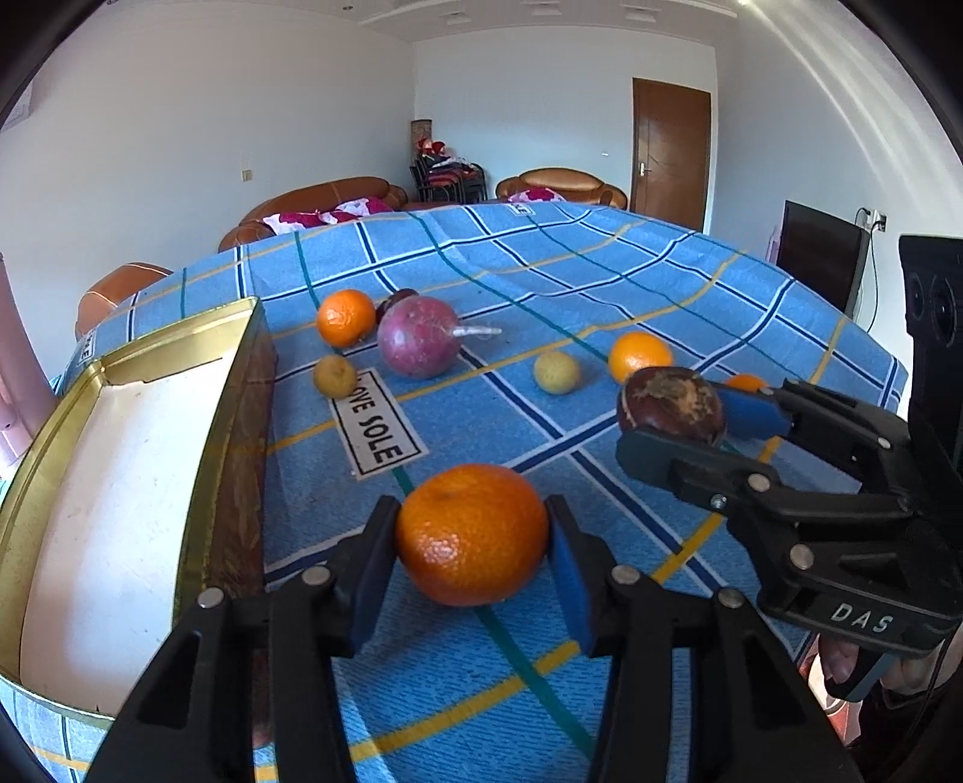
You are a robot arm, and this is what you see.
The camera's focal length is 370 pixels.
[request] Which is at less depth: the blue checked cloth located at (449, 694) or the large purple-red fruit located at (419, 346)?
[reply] The blue checked cloth.
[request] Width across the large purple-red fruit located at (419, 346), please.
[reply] 4.7 cm.
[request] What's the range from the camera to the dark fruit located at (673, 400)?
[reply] 11.4 cm.
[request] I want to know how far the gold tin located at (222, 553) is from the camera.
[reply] 9.7 cm.
